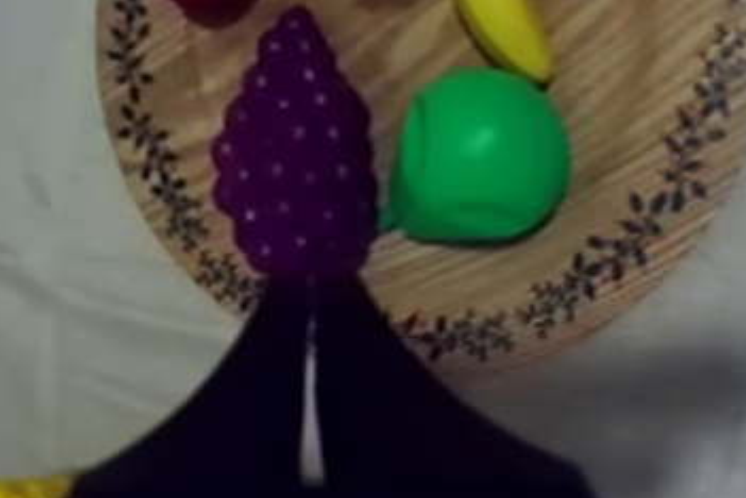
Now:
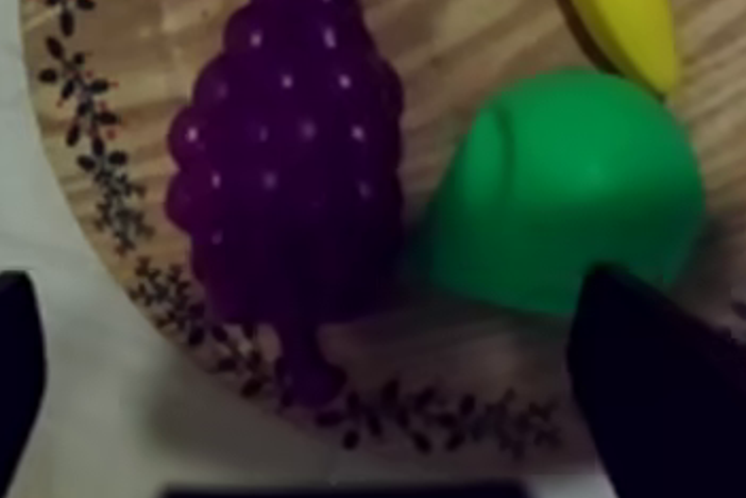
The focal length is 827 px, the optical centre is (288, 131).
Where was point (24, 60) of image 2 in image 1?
[105, 125]
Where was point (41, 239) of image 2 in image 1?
[128, 256]
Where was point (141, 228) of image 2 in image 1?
[200, 231]
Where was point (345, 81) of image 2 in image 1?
[321, 99]
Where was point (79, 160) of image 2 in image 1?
[152, 189]
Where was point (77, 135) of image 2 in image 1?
[149, 171]
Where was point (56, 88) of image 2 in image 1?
[130, 140]
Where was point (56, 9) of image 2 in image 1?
[125, 85]
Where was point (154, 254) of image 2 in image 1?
[211, 247]
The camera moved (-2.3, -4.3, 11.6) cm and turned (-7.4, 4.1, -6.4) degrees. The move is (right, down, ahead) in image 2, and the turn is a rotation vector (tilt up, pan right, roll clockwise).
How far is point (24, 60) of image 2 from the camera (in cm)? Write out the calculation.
Match in image 1: (105, 125)
Lens distortion: too large to triangulate
Estimated depth ≈ 29.9 cm
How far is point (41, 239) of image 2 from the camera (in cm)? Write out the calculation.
Match in image 1: (128, 256)
Lens distortion: too large to triangulate
Estimated depth ≈ 31.4 cm
